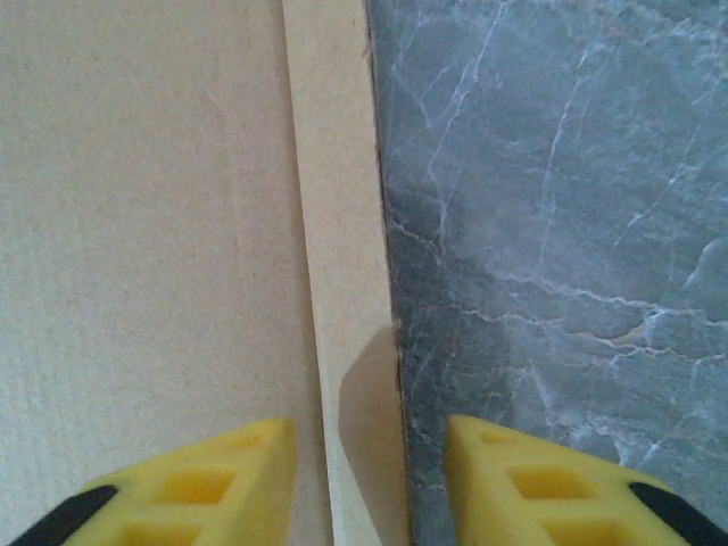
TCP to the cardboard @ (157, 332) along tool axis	1 in.
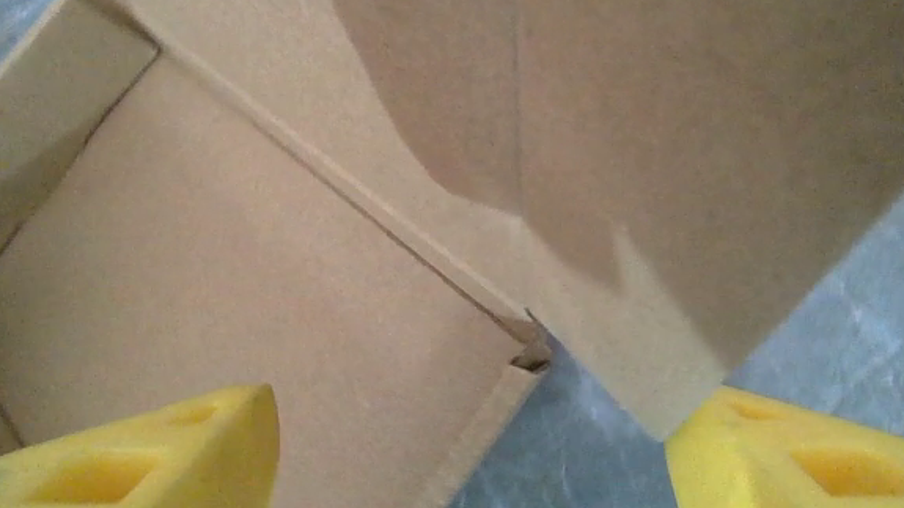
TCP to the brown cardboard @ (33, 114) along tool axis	6 in.
